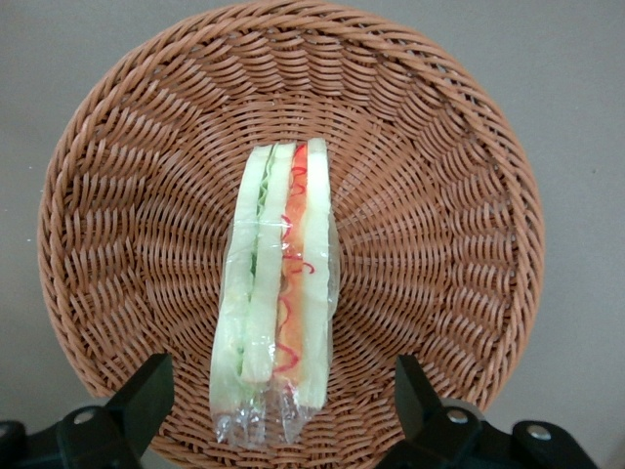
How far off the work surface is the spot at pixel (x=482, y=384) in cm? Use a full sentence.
Measured up from the work surface, the spot at pixel (x=482, y=384) is at 6 cm.

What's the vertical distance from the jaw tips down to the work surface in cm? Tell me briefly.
The fingertips are 12 cm off the work surface.

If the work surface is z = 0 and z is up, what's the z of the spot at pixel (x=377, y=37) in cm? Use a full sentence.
Measured up from the work surface, the spot at pixel (x=377, y=37) is at 6 cm.

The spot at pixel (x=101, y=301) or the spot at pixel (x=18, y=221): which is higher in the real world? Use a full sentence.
Of the spot at pixel (x=101, y=301) and the spot at pixel (x=18, y=221), the spot at pixel (x=101, y=301) is higher.

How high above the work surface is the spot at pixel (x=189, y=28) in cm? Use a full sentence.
Relative to the work surface, the height of the spot at pixel (x=189, y=28) is 6 cm.

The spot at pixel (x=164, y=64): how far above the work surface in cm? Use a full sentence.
The spot at pixel (x=164, y=64) is 5 cm above the work surface.

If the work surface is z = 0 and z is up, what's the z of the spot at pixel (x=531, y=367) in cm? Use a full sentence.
Relative to the work surface, the height of the spot at pixel (x=531, y=367) is 0 cm.

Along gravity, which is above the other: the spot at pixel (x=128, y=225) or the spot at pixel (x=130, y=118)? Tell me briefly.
The one that's higher is the spot at pixel (x=130, y=118).

